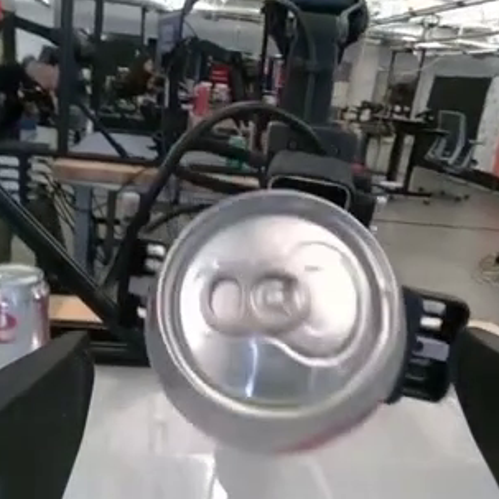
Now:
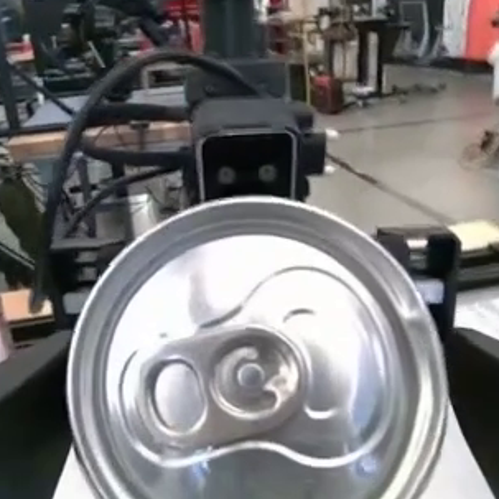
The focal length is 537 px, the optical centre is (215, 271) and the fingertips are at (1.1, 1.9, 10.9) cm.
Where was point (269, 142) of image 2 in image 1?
[327, 191]
